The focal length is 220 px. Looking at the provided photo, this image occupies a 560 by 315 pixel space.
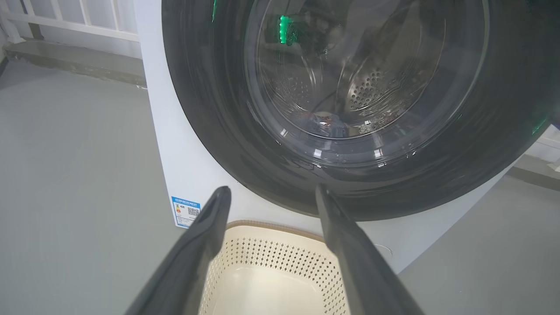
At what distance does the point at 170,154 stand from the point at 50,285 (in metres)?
0.355

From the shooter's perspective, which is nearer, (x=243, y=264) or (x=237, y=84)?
(x=237, y=84)

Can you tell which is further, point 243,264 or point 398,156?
point 243,264

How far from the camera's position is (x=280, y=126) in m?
0.345

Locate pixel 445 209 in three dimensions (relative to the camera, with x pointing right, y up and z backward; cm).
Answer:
(29.5, -10.4, -37.6)

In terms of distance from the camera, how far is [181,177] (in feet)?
1.357

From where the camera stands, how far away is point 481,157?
26.7cm

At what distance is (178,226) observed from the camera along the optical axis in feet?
1.689

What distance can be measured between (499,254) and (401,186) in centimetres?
66.3

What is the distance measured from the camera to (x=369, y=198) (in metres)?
0.337

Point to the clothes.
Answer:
(323, 124)

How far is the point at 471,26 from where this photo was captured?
0.219m

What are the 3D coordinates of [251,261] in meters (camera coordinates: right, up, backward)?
(-0.066, -0.251, -0.487)

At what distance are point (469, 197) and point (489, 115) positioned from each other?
0.584 feet

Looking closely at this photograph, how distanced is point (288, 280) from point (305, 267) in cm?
5.1

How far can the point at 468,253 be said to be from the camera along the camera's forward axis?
628 mm

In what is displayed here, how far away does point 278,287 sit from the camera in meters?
0.474
